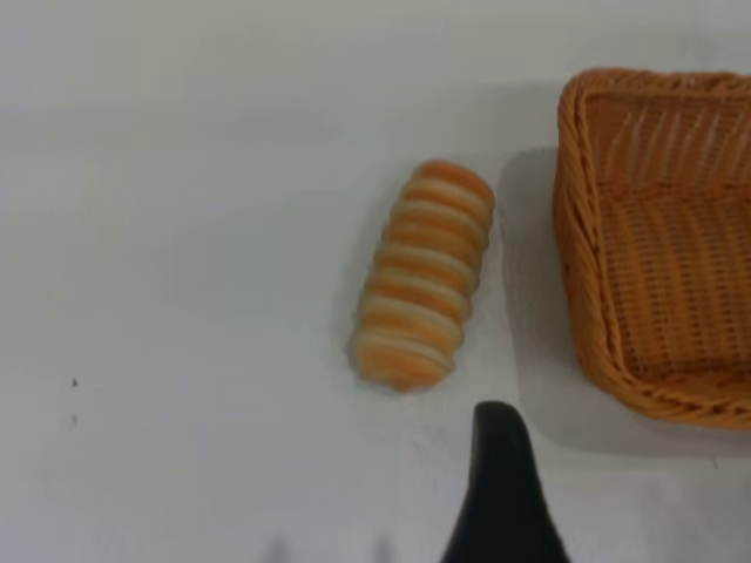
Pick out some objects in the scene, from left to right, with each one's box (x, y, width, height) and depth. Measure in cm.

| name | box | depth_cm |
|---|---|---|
| brown bread loaf | [352, 161, 142, 230] | 40.8 |
| brown wicker basket | [554, 69, 197, 359] | 48.7 |

